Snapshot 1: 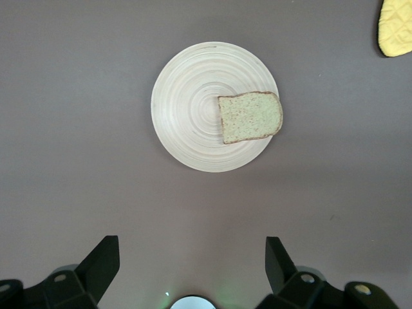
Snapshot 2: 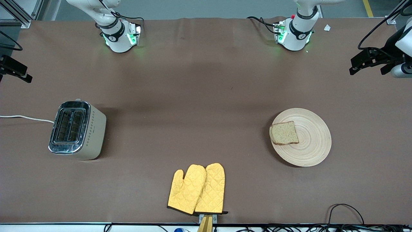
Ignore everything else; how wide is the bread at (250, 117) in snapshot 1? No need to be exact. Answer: The physical width of the bread at (250, 117) in snapshot 1 comes out to 143 millimetres.
